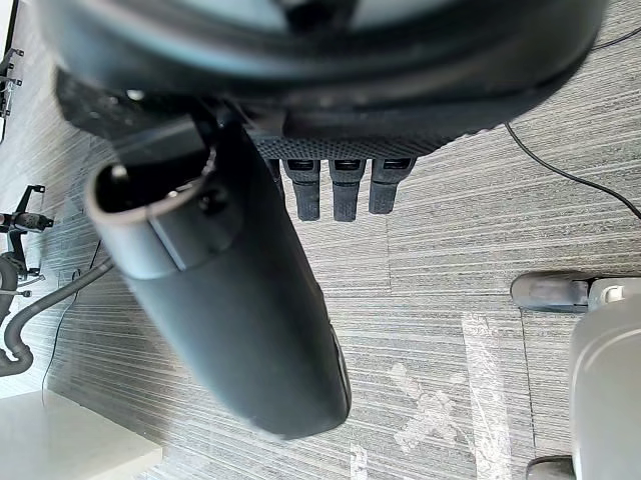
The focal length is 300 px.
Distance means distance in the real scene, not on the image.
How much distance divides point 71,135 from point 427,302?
7.168 feet

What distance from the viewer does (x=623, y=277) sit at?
1.447ft

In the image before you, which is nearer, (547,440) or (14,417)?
(547,440)

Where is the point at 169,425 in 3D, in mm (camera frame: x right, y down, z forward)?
(-546, 641, 1057)

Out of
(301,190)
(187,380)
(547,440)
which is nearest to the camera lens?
(301,190)

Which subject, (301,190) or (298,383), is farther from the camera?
(301,190)

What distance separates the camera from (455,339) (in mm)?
597

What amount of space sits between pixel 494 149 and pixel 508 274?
0.244 m

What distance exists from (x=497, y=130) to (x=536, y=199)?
0.513ft

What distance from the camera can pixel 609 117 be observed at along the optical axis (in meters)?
0.501

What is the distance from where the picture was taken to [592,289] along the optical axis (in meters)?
0.449

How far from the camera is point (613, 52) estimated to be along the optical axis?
505 millimetres

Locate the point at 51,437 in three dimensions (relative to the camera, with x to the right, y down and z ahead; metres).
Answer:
(-0.997, 0.709, 1.069)

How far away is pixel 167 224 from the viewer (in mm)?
44

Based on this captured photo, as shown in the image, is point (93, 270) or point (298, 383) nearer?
point (298, 383)

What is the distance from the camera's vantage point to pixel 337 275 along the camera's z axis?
751 millimetres

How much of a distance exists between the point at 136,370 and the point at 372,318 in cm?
103.9

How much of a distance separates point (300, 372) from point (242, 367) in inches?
0.50

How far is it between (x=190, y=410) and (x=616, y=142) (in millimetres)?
1289

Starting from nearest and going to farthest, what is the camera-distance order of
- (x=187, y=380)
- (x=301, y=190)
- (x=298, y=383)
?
1. (x=298, y=383)
2. (x=301, y=190)
3. (x=187, y=380)

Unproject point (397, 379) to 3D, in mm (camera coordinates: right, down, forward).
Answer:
(157, 296, 654)

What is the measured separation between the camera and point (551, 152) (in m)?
0.539

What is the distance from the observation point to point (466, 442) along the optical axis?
1.878 ft
